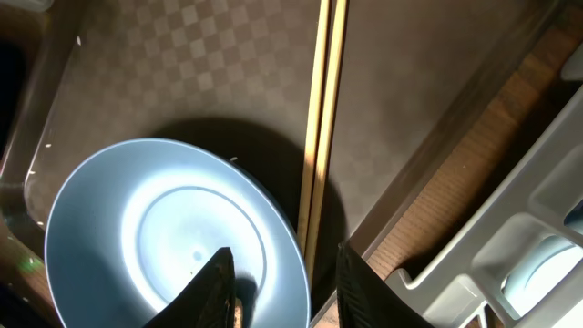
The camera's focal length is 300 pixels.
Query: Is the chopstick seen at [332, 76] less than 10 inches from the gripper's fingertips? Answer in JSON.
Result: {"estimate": true}
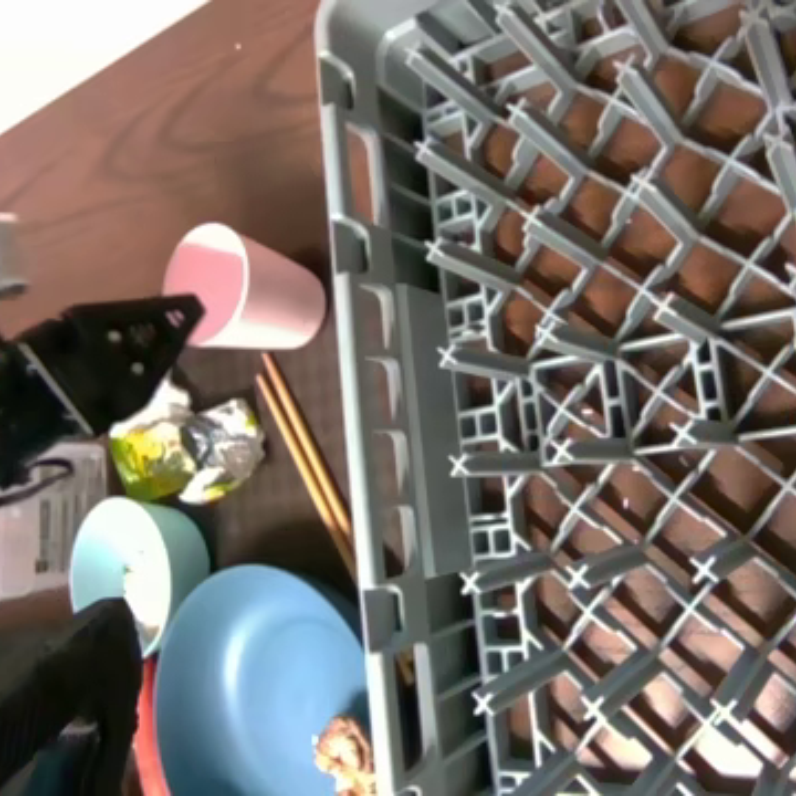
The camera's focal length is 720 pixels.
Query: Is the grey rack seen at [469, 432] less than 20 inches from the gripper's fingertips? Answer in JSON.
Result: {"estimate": true}
